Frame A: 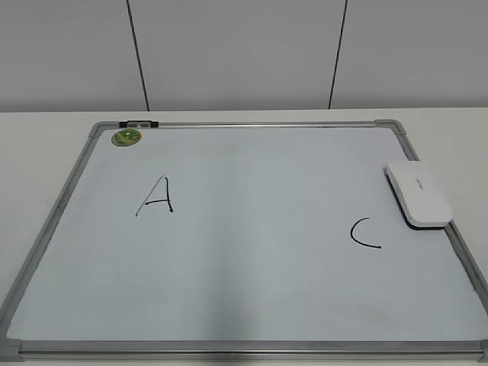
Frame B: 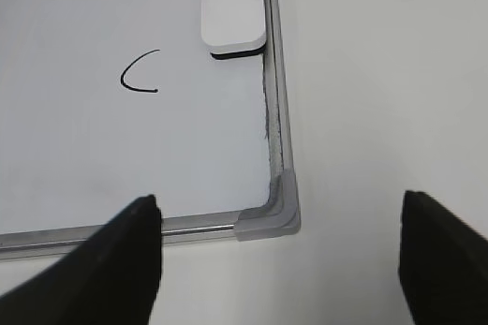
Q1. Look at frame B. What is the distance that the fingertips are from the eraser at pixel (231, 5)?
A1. 0.351 m

